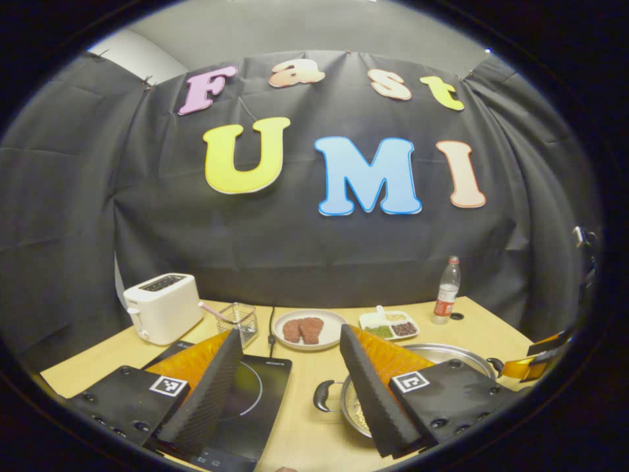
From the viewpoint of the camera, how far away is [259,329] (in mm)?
547

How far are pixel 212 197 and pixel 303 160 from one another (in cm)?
36.4

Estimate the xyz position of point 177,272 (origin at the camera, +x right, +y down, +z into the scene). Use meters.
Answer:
(-0.551, 0.169, 0.706)

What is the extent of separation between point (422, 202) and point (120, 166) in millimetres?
1380

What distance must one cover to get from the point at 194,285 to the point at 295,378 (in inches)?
17.05

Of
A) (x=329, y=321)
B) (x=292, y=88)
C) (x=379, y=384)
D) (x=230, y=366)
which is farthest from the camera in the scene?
(x=292, y=88)

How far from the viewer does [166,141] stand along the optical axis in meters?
0.69

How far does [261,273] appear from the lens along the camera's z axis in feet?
2.31

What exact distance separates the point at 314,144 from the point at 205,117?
20.43 inches

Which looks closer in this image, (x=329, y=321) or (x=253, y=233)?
(x=329, y=321)

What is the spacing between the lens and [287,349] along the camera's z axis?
1.488 ft

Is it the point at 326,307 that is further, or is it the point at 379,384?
the point at 326,307

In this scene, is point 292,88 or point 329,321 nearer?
point 329,321

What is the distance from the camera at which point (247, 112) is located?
687 millimetres

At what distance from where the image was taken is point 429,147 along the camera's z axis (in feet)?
2.19

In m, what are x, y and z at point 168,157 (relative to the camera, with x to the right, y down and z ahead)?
(-0.620, -0.398, 0.688)

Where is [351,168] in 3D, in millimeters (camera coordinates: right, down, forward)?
(134, -264, 685)

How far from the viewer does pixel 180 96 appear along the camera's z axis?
684mm

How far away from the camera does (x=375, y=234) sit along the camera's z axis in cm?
67.5

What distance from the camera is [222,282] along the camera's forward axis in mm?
709

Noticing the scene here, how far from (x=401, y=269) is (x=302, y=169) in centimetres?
51.5

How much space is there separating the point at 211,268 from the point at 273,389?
576 mm

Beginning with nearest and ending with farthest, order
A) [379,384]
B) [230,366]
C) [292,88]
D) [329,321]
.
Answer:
[379,384] < [230,366] < [329,321] < [292,88]
